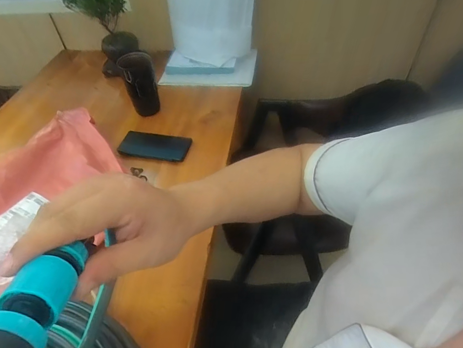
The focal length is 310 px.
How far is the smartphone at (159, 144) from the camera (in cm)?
73.7
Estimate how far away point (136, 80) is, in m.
0.762
